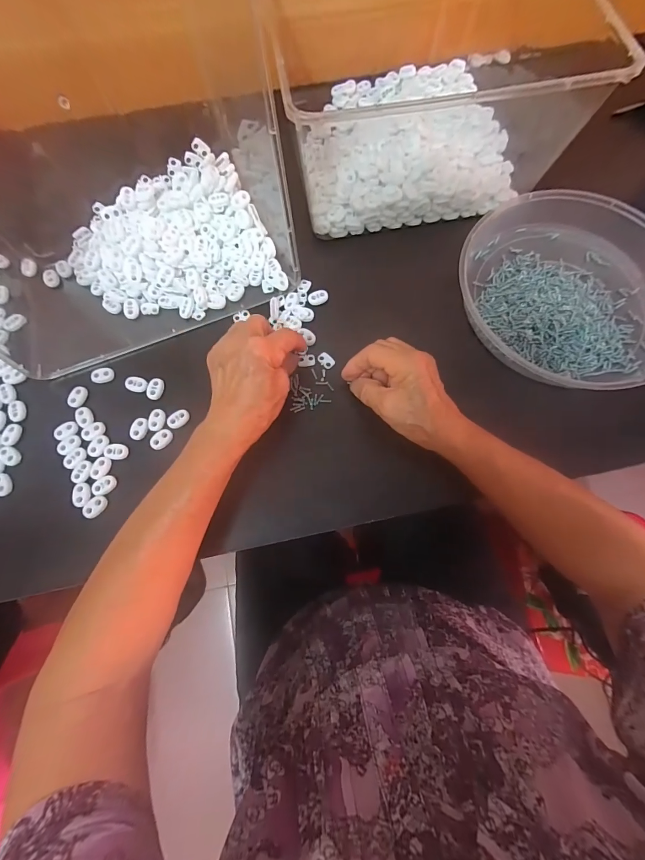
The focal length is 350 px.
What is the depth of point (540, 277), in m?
0.354
